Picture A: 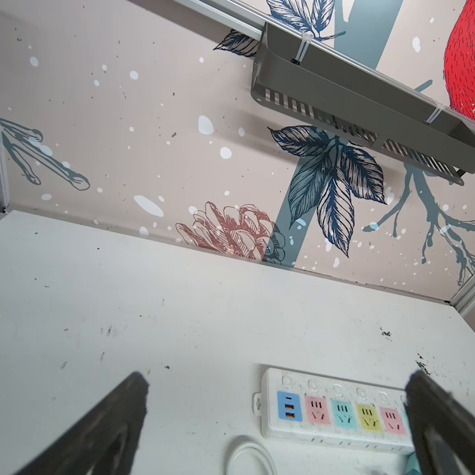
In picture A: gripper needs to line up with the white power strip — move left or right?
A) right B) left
A) right
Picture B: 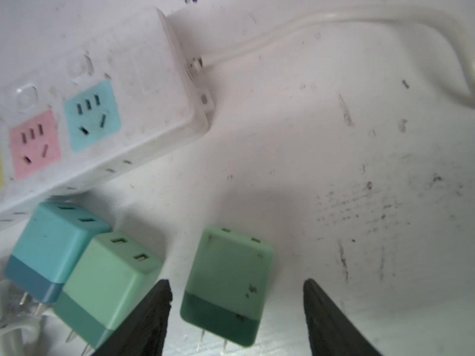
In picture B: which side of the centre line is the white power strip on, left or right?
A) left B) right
A) left
